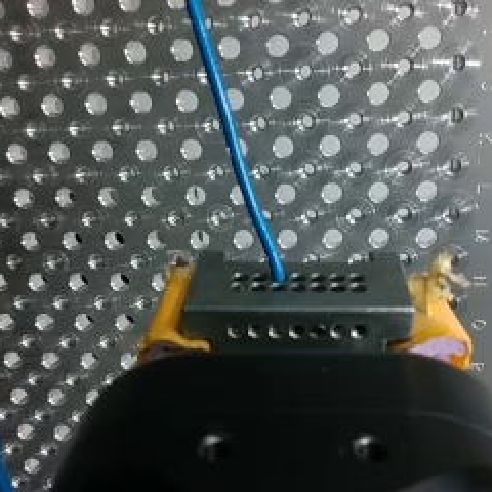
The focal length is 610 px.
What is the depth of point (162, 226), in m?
0.277
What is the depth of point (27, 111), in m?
0.271
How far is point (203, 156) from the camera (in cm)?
26.7
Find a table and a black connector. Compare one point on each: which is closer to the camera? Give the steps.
Table: at (17, 154), depth ≈ 27.9 cm
Black connector: at (294, 294), depth ≈ 12.0 cm
Depths: 12.0 < 27.9
Closer to the camera: black connector
